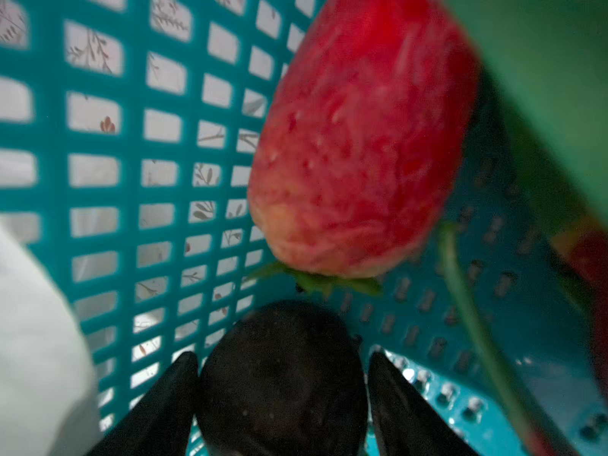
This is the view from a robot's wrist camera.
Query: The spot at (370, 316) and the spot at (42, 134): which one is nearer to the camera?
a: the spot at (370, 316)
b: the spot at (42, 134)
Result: b
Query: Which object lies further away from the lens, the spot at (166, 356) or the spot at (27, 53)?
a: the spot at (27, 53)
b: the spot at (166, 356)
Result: b
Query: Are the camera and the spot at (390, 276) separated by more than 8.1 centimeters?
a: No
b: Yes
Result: b
